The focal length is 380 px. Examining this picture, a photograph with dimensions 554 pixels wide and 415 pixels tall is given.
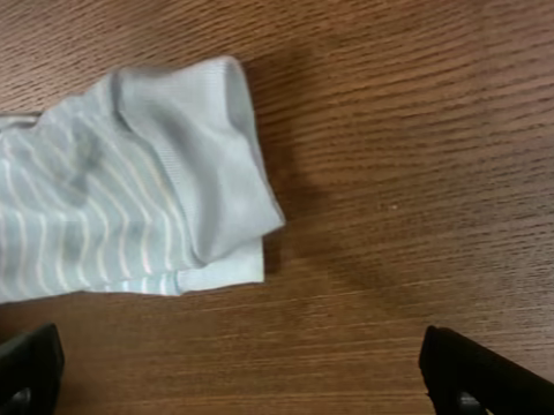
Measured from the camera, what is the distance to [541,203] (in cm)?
13.4

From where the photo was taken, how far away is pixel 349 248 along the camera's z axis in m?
0.15

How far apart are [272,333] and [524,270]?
10.0 centimetres

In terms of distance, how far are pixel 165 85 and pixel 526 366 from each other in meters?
0.17

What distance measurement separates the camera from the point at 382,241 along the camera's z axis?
14.6cm

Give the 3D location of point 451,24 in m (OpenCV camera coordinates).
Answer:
(0.056, -0.059, 0.123)

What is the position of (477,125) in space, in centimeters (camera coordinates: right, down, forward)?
(6.7, -2.8, 13.0)

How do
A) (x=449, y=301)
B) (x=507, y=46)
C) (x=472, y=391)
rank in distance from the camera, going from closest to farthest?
(x=472, y=391)
(x=507, y=46)
(x=449, y=301)

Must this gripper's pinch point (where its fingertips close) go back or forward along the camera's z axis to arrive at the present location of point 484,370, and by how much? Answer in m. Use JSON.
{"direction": "back", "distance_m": 0.020}

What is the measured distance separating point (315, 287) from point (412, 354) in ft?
0.16

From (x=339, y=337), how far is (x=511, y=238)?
75 millimetres

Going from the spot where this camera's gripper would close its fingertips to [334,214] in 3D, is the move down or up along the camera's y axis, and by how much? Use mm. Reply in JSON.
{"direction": "up", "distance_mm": 32}

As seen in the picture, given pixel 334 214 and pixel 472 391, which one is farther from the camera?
pixel 334 214

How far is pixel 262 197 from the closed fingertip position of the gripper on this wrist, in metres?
0.06

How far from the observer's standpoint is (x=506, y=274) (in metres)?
0.14

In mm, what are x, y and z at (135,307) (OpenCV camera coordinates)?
(-67, 47, 172)

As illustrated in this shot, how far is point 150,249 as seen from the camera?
0.16 meters

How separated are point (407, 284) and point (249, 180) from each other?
74 mm

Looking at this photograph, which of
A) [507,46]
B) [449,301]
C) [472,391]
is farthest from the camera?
[449,301]

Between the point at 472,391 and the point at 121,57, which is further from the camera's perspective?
the point at 121,57

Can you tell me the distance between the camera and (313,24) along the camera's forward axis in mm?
128

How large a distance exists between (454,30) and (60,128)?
150mm

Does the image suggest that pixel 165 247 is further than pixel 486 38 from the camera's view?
Yes

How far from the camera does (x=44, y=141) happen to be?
150 millimetres

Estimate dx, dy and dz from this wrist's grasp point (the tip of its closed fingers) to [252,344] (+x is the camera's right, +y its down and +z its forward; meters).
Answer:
(-0.004, 0.027, 0.073)

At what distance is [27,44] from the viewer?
14.5 centimetres

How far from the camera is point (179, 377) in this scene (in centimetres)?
18.0
